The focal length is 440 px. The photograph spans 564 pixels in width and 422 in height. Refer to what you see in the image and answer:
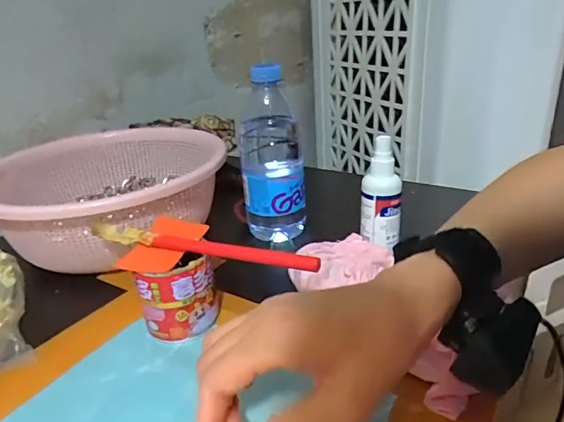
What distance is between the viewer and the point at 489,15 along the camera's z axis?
24.65 inches

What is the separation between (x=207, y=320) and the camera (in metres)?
0.379

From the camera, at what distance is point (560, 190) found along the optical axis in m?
0.306

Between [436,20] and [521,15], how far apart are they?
0.527ft

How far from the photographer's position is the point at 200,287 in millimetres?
366

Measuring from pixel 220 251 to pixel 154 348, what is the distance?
10.3cm

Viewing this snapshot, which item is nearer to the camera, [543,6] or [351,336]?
[351,336]

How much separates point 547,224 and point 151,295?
0.979ft

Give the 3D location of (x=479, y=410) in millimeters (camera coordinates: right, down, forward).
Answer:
(127, 128, 285)

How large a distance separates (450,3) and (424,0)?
3.8 centimetres

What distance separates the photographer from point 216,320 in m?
0.398

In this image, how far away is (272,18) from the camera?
1.030 m

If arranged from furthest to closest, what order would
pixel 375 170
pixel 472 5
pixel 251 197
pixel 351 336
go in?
1. pixel 472 5
2. pixel 251 197
3. pixel 375 170
4. pixel 351 336

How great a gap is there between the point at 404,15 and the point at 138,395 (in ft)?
2.417

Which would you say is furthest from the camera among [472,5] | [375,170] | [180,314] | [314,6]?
[314,6]

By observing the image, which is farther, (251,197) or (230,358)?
(251,197)

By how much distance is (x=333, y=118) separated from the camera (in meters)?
1.032

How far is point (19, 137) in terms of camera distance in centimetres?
61.2

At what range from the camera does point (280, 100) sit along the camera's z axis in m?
0.486

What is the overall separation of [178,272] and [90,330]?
119mm

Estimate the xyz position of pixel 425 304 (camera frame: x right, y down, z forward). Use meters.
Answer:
(0.079, 0.051, 0.244)

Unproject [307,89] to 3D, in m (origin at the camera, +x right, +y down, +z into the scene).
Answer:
(0.071, -0.332, 1.211)

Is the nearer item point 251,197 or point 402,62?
point 251,197
